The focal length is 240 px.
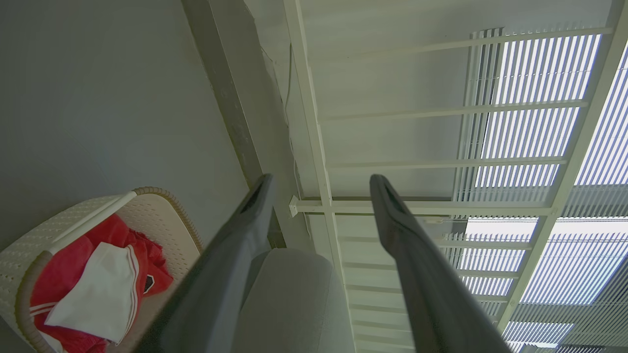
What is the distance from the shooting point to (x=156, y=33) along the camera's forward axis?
507 mm

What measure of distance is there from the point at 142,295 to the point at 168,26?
22.34 inches

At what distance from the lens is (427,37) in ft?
2.572

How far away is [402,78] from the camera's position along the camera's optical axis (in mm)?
897

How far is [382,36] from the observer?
80.3 centimetres

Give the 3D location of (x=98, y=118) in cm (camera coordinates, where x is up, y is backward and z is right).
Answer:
(8.6, -39.9, -36.8)

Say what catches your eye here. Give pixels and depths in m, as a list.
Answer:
- basket (147,215): 0.406 m

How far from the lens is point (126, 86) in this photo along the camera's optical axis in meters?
0.447

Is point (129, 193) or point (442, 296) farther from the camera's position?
point (129, 193)

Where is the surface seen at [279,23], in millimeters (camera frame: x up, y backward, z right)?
(487, -792, -113)

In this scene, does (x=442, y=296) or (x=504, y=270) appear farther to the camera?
(x=504, y=270)

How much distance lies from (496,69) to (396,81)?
1.034 feet

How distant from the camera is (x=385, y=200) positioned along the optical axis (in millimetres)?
93

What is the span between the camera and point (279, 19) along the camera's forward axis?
780 millimetres

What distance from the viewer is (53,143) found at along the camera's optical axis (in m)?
0.337

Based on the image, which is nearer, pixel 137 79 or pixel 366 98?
pixel 137 79

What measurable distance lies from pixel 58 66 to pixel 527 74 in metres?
1.113

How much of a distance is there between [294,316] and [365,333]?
1177 mm
